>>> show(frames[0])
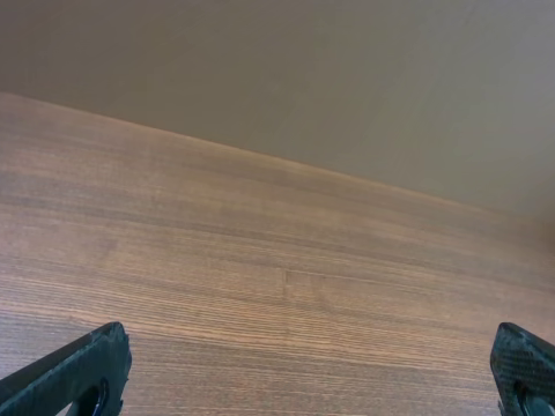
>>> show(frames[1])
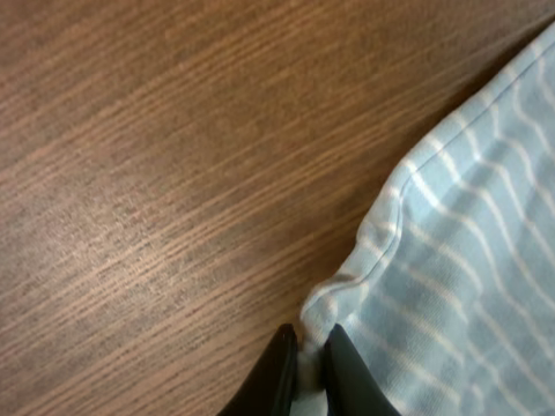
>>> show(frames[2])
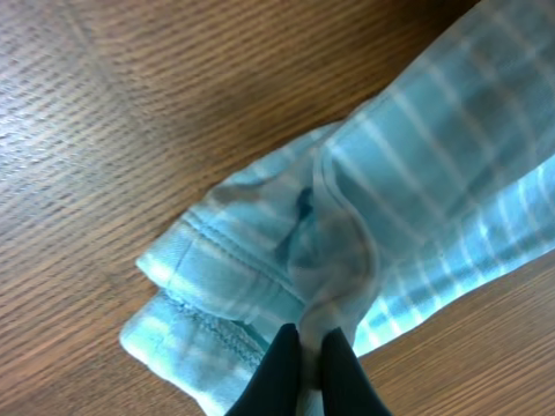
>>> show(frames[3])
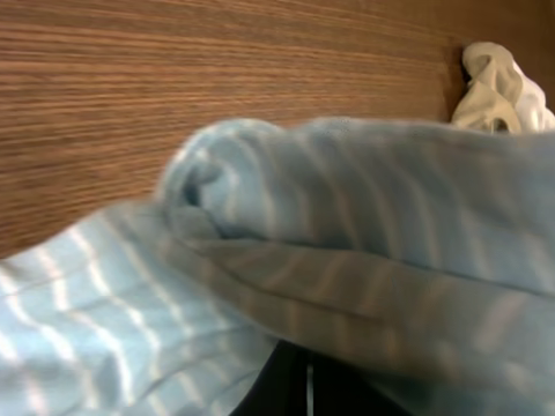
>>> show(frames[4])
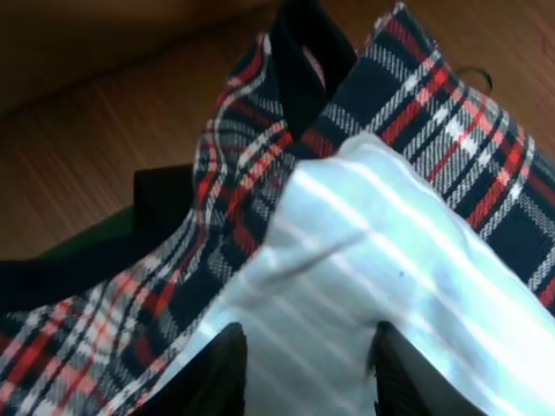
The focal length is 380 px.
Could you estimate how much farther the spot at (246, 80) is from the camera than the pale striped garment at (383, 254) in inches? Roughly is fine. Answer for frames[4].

It's 3 inches deeper.

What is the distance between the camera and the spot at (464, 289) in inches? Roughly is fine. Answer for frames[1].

5 inches or so.

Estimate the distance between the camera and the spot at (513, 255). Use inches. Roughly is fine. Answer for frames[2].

Somewhere near 6 inches.

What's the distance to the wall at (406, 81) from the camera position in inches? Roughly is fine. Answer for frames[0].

I'd say 22 inches.

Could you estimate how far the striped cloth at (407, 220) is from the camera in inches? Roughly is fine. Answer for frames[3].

Maybe 4 inches.

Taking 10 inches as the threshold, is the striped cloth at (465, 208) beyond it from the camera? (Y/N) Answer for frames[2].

N

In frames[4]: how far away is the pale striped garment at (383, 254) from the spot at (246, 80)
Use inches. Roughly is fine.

My estimate is 4 inches.

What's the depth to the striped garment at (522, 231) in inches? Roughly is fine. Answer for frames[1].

About 5 inches.

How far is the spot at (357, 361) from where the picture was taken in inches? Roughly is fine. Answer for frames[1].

3 inches or so.

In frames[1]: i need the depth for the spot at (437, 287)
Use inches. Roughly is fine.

Roughly 5 inches.

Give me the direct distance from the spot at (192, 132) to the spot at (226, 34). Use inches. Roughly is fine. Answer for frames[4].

Around 3 inches, point to point.

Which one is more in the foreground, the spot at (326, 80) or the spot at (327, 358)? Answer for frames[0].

Going with the spot at (327, 358).

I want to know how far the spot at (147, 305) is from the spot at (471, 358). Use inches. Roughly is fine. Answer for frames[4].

4 inches

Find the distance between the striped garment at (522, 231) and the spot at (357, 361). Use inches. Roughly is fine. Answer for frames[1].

I get 3 inches.

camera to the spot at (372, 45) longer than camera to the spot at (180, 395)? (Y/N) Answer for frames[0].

Y

